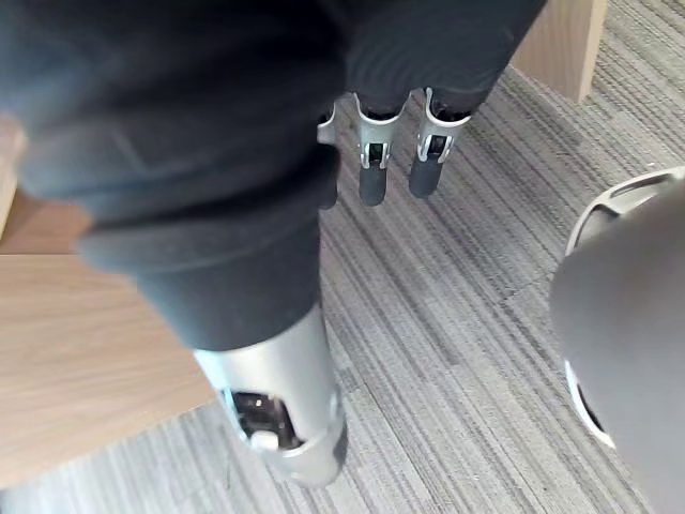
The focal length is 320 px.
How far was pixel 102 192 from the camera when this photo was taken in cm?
4.1

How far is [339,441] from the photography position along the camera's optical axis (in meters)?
0.074

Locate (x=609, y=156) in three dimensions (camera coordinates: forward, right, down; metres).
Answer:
(0.450, 0.387, -0.158)

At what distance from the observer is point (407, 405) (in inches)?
25.78

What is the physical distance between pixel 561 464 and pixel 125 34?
690 millimetres

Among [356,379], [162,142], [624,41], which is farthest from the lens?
[356,379]

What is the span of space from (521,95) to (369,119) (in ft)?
1.672

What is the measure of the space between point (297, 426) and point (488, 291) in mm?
562

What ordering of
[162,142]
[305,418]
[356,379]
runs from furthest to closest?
[356,379] > [305,418] > [162,142]

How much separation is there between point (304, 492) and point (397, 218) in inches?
28.80

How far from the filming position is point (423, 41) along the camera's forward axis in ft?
0.212

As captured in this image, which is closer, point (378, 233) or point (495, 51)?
point (495, 51)

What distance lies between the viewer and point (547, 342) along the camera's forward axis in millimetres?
507

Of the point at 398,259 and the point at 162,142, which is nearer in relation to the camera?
the point at 162,142

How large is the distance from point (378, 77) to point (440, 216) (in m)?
0.552

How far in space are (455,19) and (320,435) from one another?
3.37 inches

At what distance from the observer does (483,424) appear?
572mm

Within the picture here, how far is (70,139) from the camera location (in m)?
0.039

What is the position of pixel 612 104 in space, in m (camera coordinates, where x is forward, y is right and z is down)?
(0.444, 0.388, -0.230)

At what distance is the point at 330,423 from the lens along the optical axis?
6.8 cm

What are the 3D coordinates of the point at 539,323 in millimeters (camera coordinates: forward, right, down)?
(511, 326, 85)

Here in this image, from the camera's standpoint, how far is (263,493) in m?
0.934

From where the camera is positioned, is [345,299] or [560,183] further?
[345,299]
